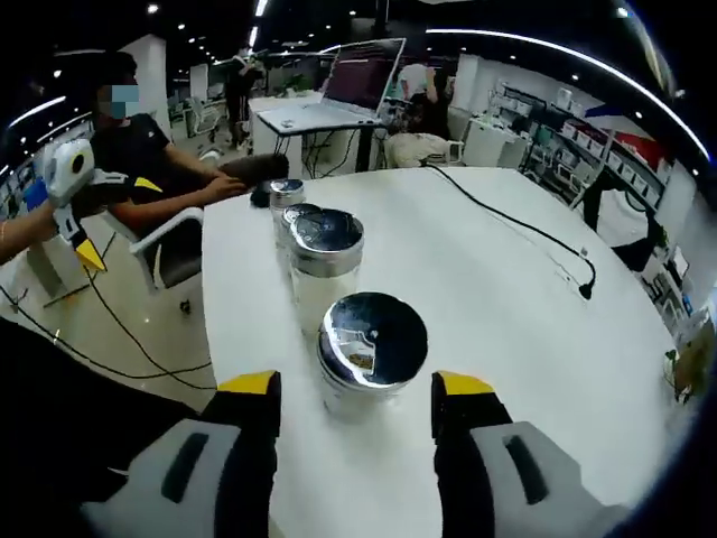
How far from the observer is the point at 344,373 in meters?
0.098

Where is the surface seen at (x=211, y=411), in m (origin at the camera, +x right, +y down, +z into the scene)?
(-0.052, 0.051, 0.061)

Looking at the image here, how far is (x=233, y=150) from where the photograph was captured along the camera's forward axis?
2.827m

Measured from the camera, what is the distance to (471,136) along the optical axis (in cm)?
269.3

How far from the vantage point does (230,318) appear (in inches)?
9.41

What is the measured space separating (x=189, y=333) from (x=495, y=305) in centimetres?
131.6

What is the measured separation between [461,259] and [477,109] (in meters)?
6.057

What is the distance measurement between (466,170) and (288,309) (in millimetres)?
713

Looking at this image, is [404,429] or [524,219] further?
[524,219]

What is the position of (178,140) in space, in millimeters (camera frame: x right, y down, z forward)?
(-3877, -2808, 3512)

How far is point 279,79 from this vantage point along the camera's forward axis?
9.522 feet

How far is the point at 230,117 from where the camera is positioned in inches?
99.98

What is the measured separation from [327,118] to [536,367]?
0.659 metres

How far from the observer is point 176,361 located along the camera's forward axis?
2.847 feet

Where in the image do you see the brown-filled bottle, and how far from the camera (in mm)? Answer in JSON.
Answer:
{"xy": [371, 340], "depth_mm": 110}

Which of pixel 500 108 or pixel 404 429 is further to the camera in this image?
pixel 500 108

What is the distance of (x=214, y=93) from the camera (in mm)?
2965

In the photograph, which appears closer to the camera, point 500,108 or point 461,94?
point 500,108
